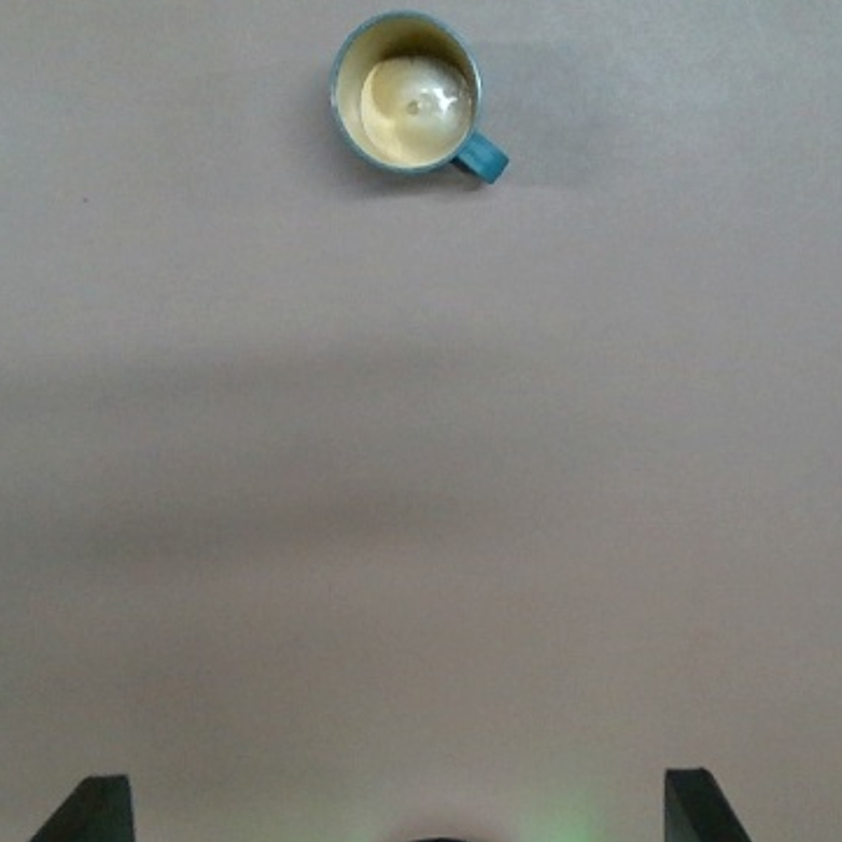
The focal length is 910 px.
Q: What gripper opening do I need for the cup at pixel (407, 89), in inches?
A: ~3.5 in
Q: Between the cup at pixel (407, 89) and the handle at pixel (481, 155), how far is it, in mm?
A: ~68 mm
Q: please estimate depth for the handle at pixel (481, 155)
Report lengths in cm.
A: ~55.5 cm
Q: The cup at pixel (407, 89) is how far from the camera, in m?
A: ~0.571 m
